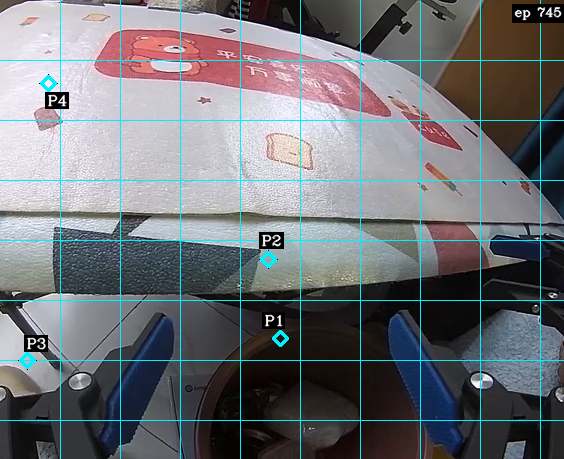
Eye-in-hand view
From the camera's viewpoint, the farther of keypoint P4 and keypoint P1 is keypoint P1.
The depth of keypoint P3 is 45.0cm.
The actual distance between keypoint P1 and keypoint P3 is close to 52.7cm.
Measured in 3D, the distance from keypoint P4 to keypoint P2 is 26.1cm.
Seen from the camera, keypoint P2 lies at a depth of 18.9cm.
